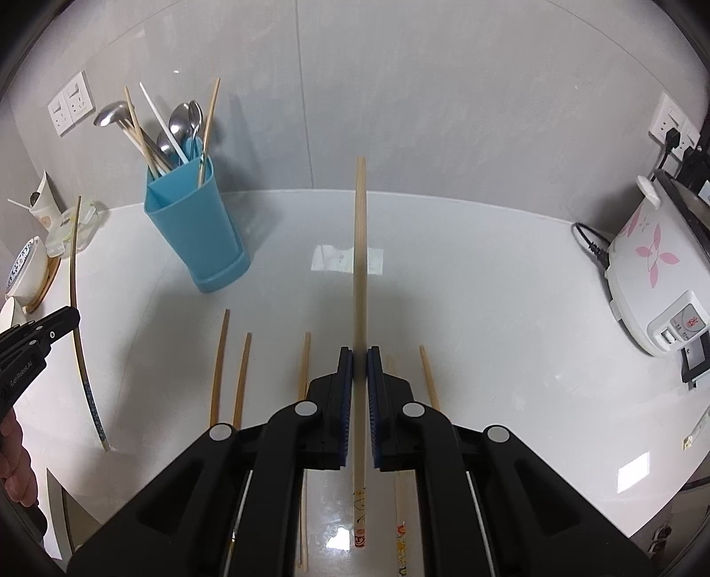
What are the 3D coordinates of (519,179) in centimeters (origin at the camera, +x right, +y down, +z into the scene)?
(24.0, -16.6, 34.2)

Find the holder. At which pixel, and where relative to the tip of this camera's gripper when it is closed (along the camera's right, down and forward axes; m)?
[191, 221], offset (-0.164, -0.101, 0.091)

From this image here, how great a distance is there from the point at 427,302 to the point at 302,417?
242mm

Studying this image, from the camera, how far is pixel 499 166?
1.084 ft

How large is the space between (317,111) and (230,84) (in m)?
0.13

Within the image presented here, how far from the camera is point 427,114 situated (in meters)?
0.28

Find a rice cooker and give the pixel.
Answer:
[652,274]

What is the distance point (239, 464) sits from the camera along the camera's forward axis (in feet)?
0.20

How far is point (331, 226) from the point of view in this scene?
360 mm

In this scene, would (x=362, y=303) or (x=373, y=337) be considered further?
(x=373, y=337)

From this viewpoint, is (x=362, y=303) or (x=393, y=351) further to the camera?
(x=393, y=351)

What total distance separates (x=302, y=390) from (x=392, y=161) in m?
0.31

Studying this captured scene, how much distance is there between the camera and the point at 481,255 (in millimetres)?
338

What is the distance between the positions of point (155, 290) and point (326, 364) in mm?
266

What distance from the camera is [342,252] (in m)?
0.34

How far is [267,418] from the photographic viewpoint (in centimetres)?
22.7

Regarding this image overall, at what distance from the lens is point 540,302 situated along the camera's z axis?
0.982ft

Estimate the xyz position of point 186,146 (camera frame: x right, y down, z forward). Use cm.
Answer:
(-23.7, -19.2, 27.5)

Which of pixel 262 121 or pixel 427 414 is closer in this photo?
pixel 427 414
